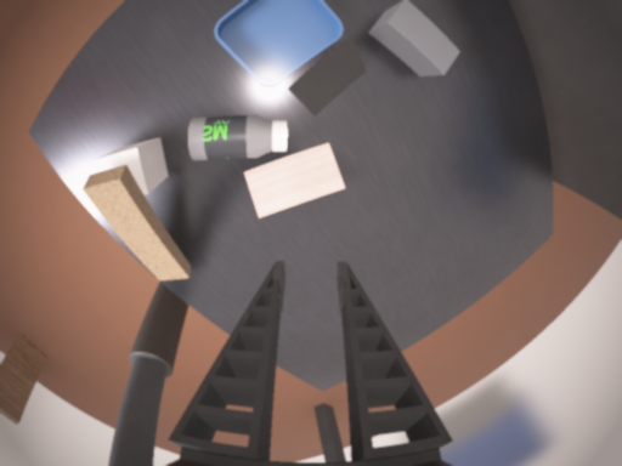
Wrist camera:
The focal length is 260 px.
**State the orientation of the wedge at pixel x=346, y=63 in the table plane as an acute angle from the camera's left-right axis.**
43 degrees

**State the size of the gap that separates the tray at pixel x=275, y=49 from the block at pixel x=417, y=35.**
3 cm

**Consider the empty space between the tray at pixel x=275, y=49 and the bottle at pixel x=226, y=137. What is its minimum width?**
3 cm

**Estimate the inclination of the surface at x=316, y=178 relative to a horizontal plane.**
27 degrees

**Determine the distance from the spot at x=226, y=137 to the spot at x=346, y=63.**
14 cm

